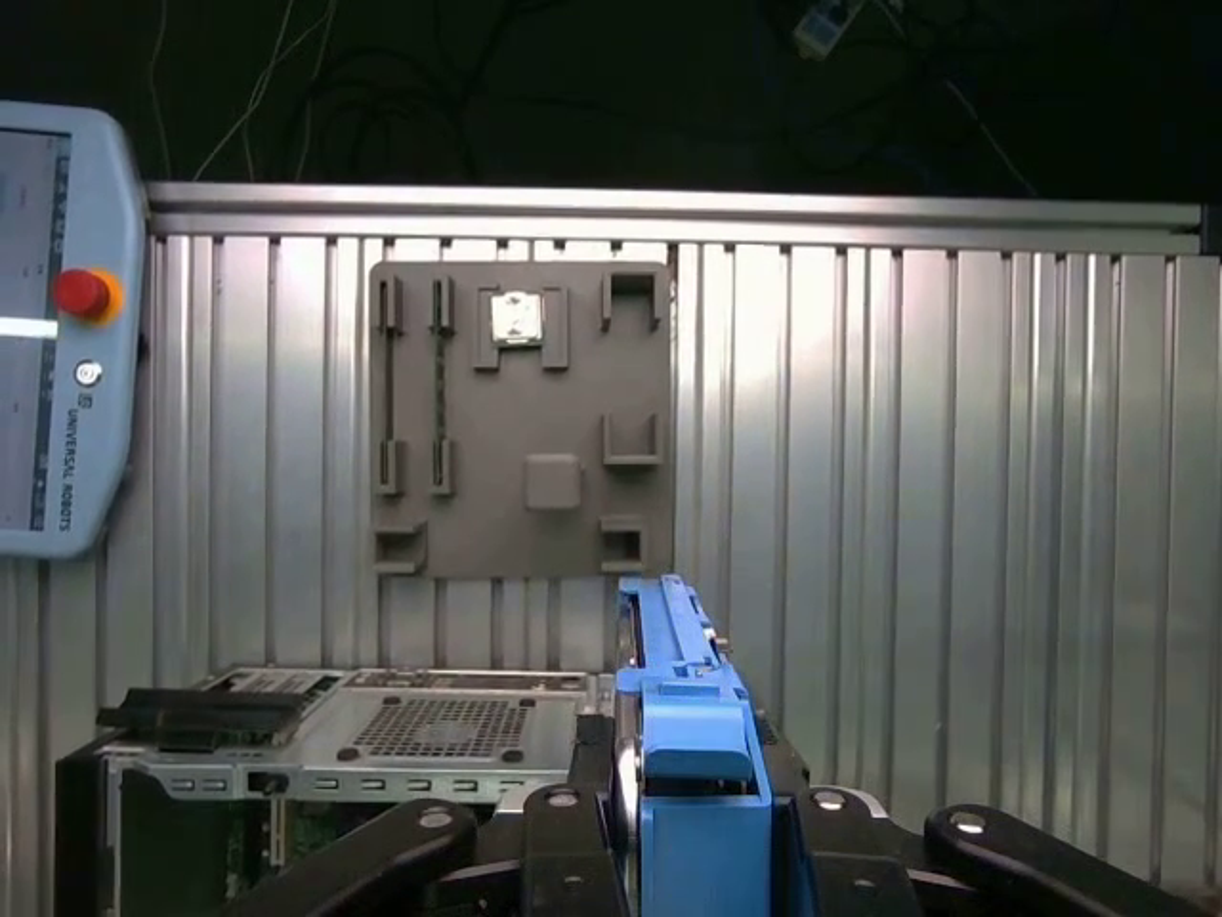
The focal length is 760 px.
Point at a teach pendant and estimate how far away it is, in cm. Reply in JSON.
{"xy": [46, 325], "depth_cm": 48.9}
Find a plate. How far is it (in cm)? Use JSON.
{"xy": [526, 419], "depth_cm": 52.1}
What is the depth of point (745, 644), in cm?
53.5
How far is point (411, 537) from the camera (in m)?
0.50
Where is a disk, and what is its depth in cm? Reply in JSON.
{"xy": [667, 705], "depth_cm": 13.0}
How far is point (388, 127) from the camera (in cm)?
132.7
